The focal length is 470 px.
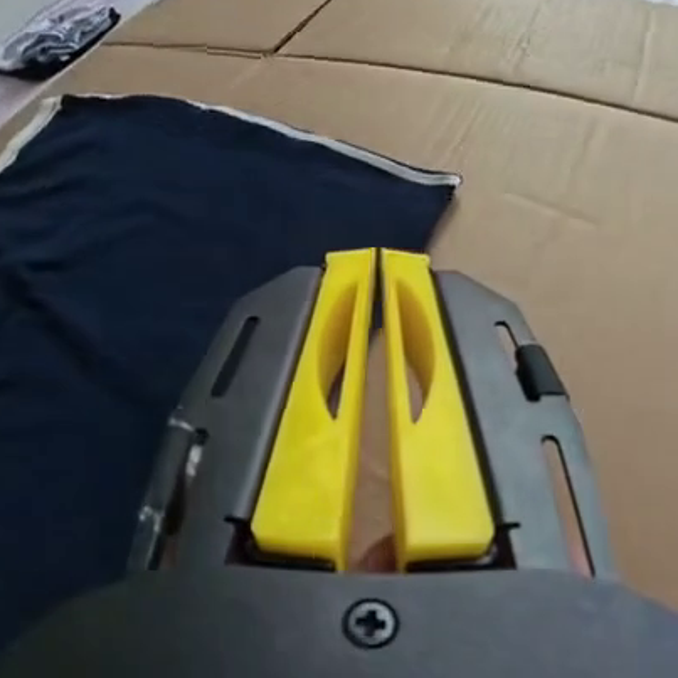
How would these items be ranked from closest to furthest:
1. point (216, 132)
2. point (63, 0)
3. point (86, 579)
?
point (86, 579), point (216, 132), point (63, 0)

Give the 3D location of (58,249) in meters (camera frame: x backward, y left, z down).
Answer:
(-0.543, 0.365, -0.103)

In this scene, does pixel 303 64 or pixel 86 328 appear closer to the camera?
pixel 86 328

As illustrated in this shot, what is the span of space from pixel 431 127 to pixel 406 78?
11.5 cm

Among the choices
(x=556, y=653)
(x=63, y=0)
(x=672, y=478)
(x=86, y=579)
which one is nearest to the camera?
(x=556, y=653)

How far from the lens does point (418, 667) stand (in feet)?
0.15

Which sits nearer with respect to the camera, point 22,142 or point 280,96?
point 280,96

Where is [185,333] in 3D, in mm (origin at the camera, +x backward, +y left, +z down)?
(-435, 144, -3)

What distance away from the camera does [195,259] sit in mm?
482

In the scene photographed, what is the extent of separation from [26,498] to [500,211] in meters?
0.54

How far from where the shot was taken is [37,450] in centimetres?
42.1

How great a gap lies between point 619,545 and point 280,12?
0.95 m

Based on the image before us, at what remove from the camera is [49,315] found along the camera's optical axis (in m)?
0.50

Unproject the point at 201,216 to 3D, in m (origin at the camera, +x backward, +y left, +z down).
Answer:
(-0.511, 0.158, -0.136)

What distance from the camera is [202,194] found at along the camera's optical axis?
0.53 meters

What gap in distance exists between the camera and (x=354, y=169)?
48.0 centimetres

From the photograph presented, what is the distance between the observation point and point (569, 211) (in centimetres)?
40.1

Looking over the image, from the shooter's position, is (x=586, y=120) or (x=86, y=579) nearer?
(x=86, y=579)

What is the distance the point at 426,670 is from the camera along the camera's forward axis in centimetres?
4.6

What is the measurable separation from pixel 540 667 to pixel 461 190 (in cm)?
45.1

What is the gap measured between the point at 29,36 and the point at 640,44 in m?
1.63

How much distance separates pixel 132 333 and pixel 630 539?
0.46 meters

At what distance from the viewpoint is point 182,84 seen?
27.67 inches
